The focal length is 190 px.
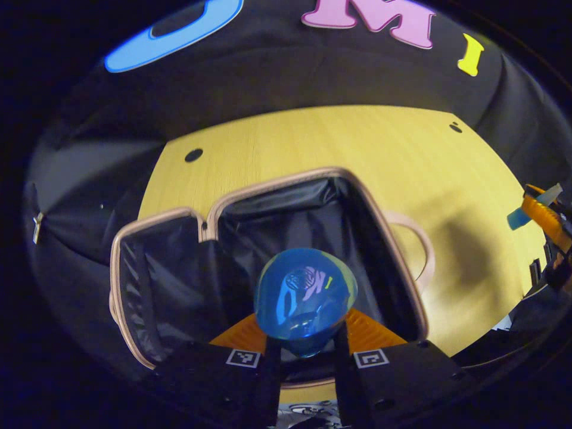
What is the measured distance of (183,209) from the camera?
288 mm

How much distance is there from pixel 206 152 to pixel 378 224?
462 millimetres

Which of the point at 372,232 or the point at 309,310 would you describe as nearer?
the point at 309,310

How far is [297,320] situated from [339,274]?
34 mm

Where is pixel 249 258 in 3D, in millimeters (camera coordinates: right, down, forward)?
(-52, 70, 262)

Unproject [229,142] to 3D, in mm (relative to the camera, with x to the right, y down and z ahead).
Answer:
(-158, -216, 471)

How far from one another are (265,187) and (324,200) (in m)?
0.09

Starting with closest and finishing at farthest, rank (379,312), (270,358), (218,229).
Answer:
(270,358), (379,312), (218,229)

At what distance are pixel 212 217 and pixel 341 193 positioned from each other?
0.20 meters

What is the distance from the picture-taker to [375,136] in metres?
0.43

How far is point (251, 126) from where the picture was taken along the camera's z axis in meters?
0.49

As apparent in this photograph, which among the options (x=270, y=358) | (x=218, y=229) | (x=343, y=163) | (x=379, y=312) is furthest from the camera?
(x=343, y=163)

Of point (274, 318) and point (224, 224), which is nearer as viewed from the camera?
point (274, 318)

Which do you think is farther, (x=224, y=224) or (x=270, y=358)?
(x=224, y=224)

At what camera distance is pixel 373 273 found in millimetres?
218

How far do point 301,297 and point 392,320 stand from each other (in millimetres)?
188

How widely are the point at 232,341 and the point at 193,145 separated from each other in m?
0.57

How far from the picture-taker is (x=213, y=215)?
274mm

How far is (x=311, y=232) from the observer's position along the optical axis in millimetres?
275

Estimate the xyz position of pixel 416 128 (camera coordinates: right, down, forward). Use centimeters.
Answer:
(39.0, -31.2, 44.1)

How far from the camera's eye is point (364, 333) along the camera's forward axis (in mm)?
85

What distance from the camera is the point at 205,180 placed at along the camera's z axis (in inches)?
16.33

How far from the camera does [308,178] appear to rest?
0.914 ft
